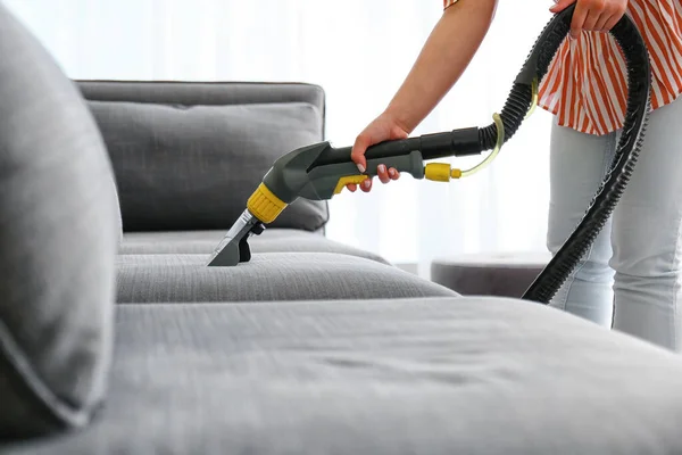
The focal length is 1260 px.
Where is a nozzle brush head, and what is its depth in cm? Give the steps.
Position in the image: (236, 242)
Edges: (218, 266), (255, 217)
Span in pixels = √((255 - 218)² + (266 - 217)²) = 61 px
Actual span ≈ 8.8 cm
Depth = focal length · actual span / span in pixels = 1260 · 8.8 / 61 = 181.8 cm
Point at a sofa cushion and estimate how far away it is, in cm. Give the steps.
Position in the image: (264, 278)
Edges: (118, 278), (455, 294)
Span in pixels = √((455 - 118)² + (294 - 278)²) = 337 px
Actual span ≈ 45.5 cm
Depth = focal length · actual span / span in pixels = 1260 · 45.5 / 337 = 170.1 cm
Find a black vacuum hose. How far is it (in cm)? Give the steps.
Position in the image: (622, 150)
Edges: (547, 303), (574, 7)
Span in pixels = √((574 - 547)² + (303 - 7)²) = 297 px
Actual span ≈ 42.5 cm
Depth = focal length · actual span / span in pixels = 1260 · 42.5 / 297 = 180.3 cm
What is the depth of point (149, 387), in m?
1.116
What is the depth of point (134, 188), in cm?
250.5
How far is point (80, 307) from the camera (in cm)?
106.4
